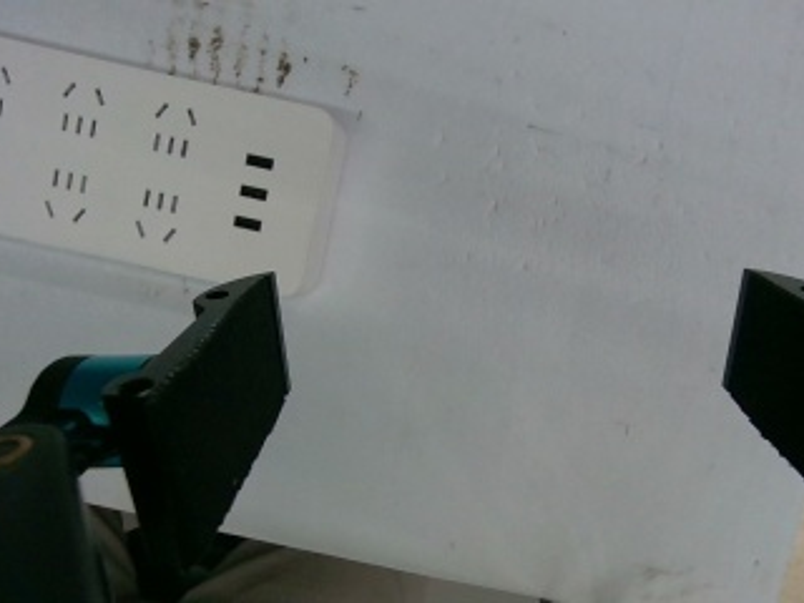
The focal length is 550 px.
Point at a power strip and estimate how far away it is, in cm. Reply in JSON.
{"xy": [106, 159], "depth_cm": 24.2}
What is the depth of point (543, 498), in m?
0.281
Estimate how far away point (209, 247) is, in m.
0.245
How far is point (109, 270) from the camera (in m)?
0.274
